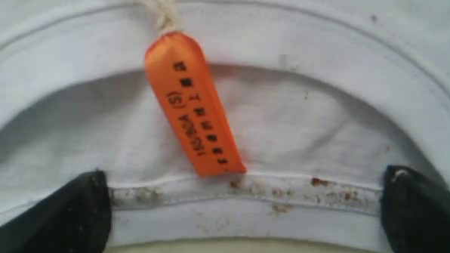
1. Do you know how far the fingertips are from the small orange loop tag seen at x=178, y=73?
50 millimeters
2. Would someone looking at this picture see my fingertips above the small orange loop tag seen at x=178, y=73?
no
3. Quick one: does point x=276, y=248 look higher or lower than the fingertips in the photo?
lower
